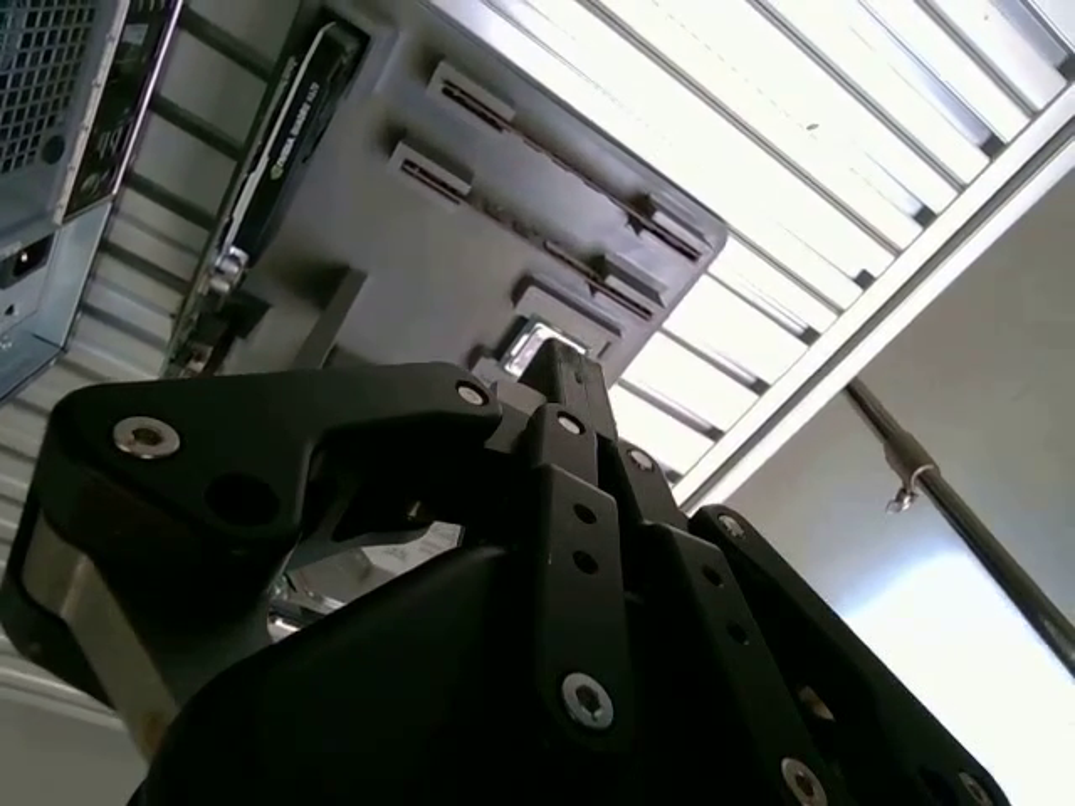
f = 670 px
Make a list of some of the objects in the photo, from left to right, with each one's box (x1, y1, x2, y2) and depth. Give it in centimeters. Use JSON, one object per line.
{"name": "metal computer case", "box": [0, 0, 180, 400], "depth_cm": 22.3}
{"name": "black graphics card", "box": [218, 17, 370, 264], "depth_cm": 21.9}
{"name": "gray plastic tray", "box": [252, 0, 726, 381], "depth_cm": 31.2}
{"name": "metal pole", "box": [845, 379, 1075, 677], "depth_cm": 52.9}

